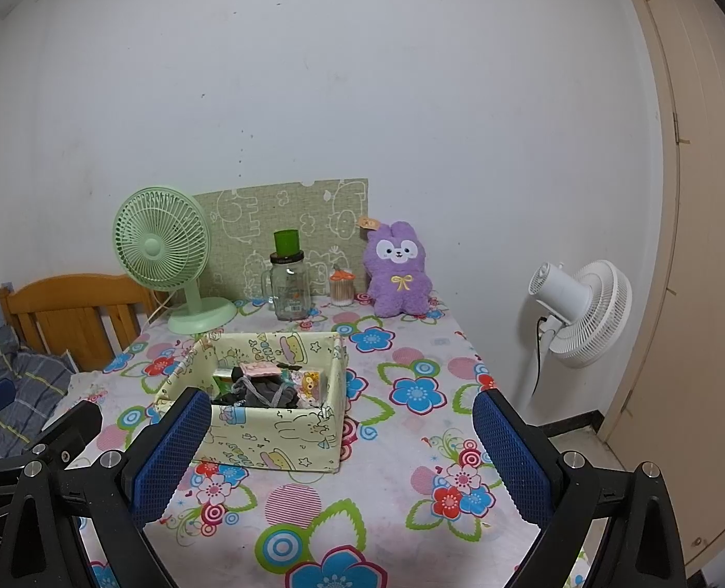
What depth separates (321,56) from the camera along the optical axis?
0.59 meters

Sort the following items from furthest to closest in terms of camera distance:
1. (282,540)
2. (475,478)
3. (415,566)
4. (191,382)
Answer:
(191,382) > (475,478) > (282,540) > (415,566)

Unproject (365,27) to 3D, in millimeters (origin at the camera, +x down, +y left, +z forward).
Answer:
(-642, -21, 568)

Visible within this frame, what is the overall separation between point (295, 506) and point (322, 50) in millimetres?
853

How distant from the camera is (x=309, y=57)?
0.59 meters

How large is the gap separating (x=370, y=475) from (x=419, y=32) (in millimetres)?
891

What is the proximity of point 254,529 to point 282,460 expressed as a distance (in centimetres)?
8.3

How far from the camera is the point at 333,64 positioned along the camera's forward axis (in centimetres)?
60.3

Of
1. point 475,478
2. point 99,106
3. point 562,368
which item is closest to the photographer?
point 475,478

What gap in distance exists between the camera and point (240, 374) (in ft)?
1.27

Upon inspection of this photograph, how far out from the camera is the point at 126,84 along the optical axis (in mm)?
539

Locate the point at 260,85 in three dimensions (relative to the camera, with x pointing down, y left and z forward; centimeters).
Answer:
(-49.4, 22.9, 60.7)

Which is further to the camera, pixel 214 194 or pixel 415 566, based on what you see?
pixel 214 194

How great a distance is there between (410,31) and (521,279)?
28.51 inches

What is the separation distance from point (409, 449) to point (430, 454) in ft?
0.08

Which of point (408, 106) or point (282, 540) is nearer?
point (282, 540)

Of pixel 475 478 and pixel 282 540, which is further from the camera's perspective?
pixel 475 478

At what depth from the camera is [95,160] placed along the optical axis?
603mm

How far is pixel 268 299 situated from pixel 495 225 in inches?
24.20

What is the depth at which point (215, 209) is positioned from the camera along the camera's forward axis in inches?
27.90

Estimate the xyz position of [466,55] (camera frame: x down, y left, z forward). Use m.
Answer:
(-0.598, -0.272, 0.604)

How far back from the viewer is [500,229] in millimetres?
774

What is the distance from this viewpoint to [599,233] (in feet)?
2.60
